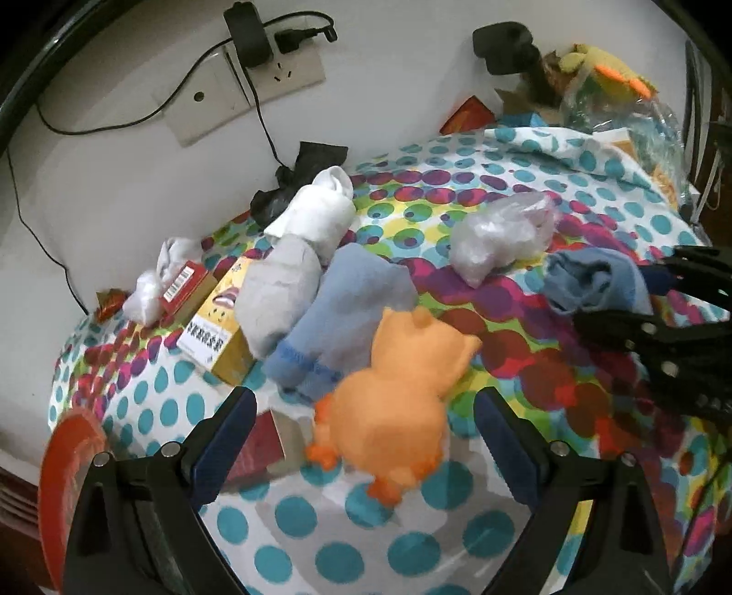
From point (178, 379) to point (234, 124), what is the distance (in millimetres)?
258

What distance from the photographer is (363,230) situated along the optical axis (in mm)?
232

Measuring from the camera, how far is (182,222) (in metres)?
0.28

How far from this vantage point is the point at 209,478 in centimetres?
6.2

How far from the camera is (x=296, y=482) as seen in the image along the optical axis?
12.8cm

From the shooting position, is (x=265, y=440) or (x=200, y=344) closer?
(x=265, y=440)

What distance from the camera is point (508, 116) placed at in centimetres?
30.6

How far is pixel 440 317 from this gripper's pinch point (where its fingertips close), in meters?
0.07

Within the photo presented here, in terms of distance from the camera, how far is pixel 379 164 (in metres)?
0.30

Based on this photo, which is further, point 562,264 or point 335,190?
point 335,190

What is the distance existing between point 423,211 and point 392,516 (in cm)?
22.2

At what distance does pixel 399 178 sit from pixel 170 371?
0.29 meters

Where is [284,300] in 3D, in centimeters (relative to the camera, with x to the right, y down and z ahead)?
(-4.0, -0.5, 13.7)

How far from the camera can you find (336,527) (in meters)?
0.11

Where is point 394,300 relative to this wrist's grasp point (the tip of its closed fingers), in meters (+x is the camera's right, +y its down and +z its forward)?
(0.015, -0.040, 0.016)

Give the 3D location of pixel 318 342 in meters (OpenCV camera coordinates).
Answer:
(-0.021, 0.014, 0.124)

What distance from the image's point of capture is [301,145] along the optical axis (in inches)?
10.96

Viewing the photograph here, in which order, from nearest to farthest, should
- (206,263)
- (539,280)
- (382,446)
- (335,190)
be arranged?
1. (382,446)
2. (539,280)
3. (335,190)
4. (206,263)

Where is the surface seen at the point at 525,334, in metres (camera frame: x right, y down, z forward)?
(0.093, 0.013, 0.144)

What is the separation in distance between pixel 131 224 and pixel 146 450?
26.4 cm

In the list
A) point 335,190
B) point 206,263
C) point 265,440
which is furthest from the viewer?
point 206,263

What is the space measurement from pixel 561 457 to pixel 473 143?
1.156ft

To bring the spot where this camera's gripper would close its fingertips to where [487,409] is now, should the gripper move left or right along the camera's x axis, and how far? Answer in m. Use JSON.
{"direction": "right", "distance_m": 0.046}

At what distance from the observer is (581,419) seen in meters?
0.11

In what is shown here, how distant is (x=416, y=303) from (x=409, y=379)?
0.06 metres

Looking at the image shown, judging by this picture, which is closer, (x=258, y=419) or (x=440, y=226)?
(x=258, y=419)

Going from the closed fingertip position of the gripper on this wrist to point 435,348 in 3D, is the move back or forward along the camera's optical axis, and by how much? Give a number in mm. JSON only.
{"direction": "back", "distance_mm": 19}
